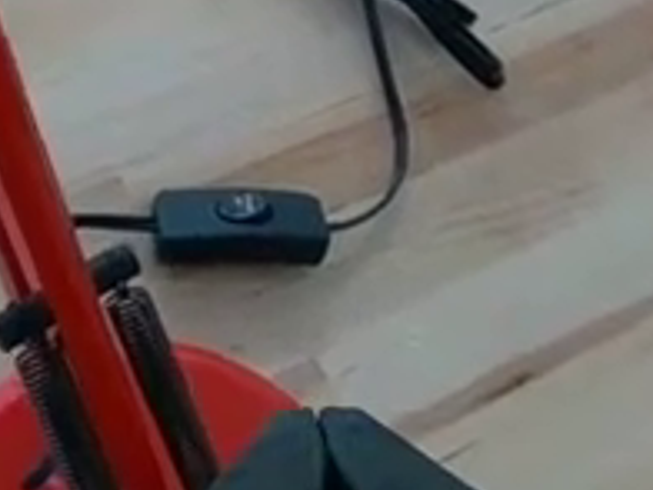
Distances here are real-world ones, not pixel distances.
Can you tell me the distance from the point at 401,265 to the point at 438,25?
0.100 metres

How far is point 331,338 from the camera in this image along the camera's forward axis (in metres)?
0.389

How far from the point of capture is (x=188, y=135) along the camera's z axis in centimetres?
40.0

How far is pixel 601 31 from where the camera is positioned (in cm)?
47.7

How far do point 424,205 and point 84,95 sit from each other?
0.135 metres

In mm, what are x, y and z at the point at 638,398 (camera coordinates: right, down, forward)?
(117, 58, 419)

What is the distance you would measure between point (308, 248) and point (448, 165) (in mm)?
79

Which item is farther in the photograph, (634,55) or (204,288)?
(634,55)

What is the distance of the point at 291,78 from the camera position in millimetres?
421

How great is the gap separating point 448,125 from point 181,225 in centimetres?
12.5

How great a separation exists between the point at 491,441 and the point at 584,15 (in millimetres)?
195

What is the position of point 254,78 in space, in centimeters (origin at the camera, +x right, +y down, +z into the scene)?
(-2.8, -6.4, 41.6)

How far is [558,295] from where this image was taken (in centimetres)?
42.4

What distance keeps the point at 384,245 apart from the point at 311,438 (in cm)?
31.3

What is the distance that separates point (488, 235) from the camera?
16.67 inches

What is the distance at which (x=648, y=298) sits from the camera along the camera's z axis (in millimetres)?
436

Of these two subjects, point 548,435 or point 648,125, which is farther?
point 648,125

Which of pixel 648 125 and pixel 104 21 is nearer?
pixel 104 21

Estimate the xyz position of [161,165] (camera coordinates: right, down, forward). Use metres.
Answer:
(-0.061, -0.029, 0.392)

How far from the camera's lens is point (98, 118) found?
15.41 inches

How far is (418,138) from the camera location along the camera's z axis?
42.9cm
